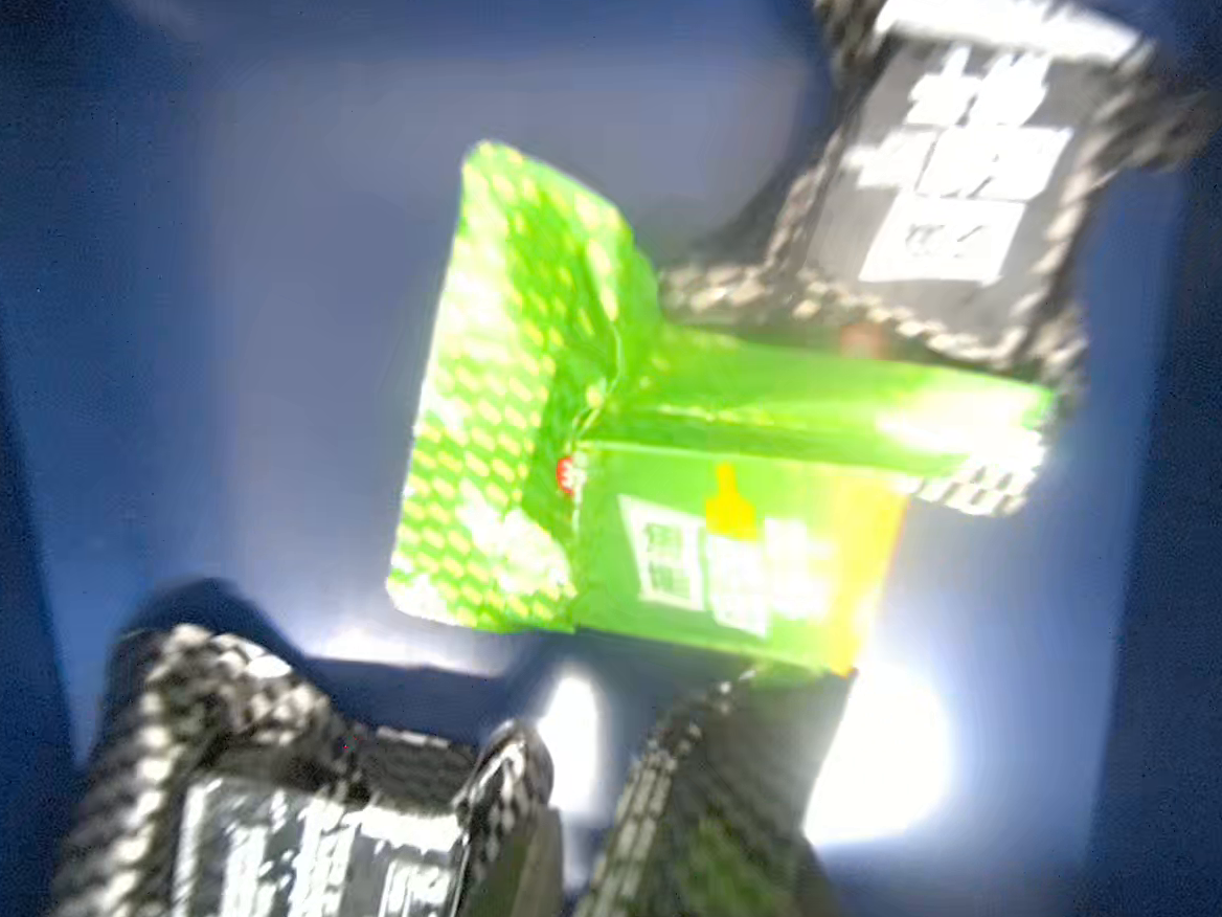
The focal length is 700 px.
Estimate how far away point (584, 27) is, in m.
0.104
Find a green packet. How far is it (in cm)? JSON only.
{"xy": [662, 481], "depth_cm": 9.6}
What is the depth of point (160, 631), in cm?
11.2
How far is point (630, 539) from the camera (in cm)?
10.0
